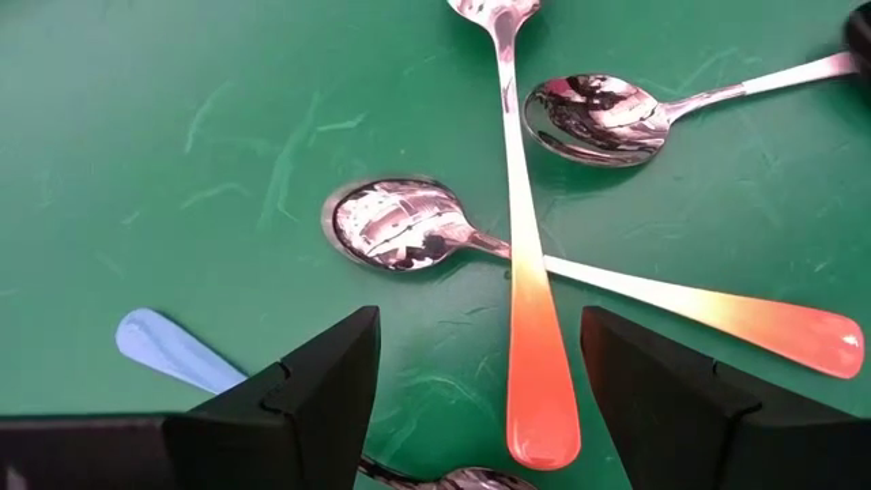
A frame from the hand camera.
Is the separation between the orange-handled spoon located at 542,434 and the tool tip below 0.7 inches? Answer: No.
